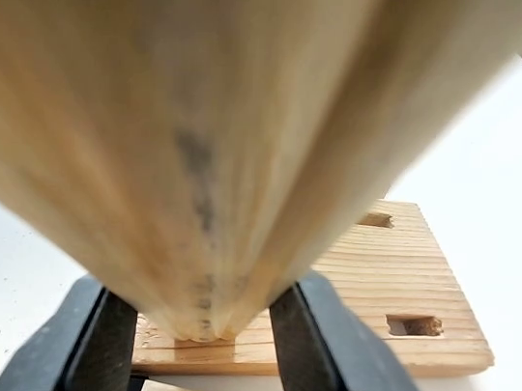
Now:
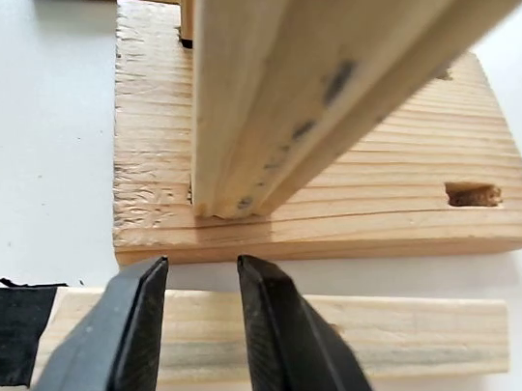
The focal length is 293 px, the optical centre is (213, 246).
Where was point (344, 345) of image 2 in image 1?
on the gripper
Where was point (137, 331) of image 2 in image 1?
on the gripper
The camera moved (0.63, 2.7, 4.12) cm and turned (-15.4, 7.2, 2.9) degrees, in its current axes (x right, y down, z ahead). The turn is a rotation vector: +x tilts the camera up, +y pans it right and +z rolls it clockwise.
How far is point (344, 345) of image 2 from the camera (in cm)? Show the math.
In image 1: it moves with the camera, so can't triangulate
Depth ≈ 6.3 cm
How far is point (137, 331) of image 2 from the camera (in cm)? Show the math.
In image 1: it moves with the camera, so can't triangulate
Depth ≈ 6.5 cm
